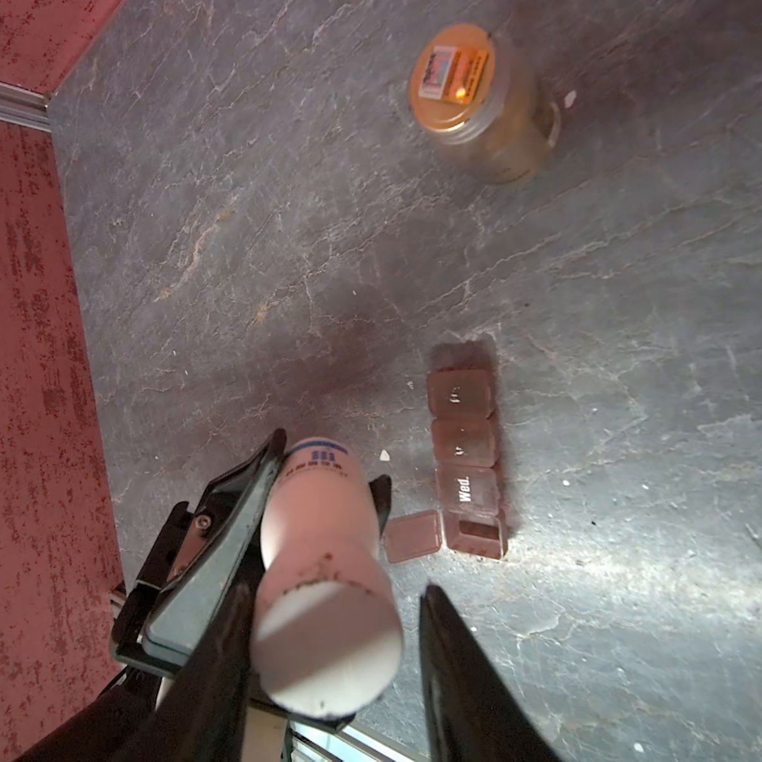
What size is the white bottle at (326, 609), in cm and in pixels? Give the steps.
Real size ≈ 7.0 cm
Edge pixels: (326, 439), (326, 717)
Size in the image = 717 − 439 = 278 px
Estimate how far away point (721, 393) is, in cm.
20.8
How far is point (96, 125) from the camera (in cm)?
54.7
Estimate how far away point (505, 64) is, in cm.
17.1
